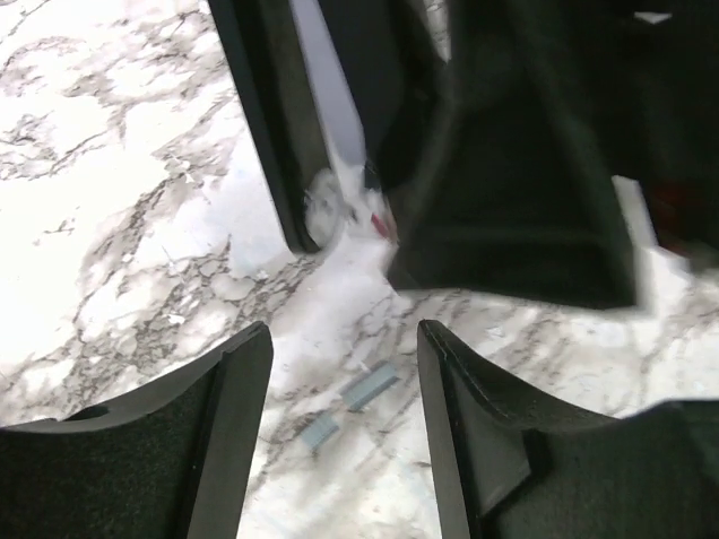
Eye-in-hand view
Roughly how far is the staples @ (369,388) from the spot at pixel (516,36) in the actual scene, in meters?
0.220
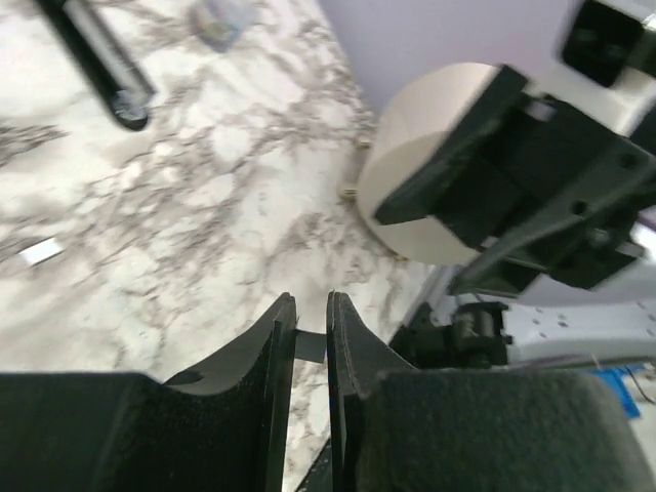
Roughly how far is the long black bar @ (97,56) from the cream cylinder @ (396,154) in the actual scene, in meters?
0.322
